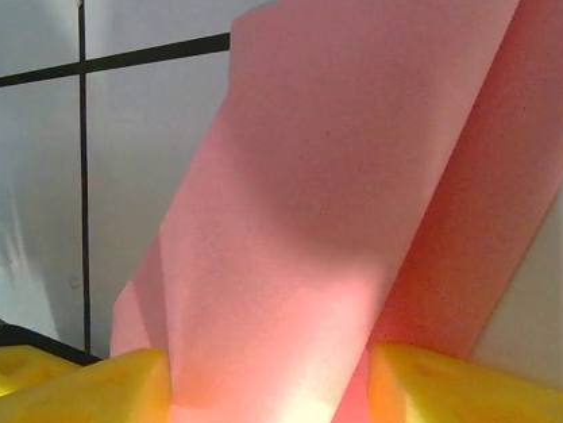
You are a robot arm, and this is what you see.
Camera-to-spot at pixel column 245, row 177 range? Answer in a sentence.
The camera sees the spot at pixel column 245, row 177 at a depth of 10.4 cm.
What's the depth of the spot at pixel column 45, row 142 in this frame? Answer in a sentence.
Measured from the camera, the spot at pixel column 45, row 142 is 18.1 cm away.
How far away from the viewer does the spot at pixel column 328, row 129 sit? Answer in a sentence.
Judging by eye, the spot at pixel column 328, row 129 is 9.1 cm from the camera.
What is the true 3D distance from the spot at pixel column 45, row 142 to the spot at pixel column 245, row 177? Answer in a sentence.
The straight-line distance between the spot at pixel column 45, row 142 and the spot at pixel column 245, row 177 is 10.9 cm.
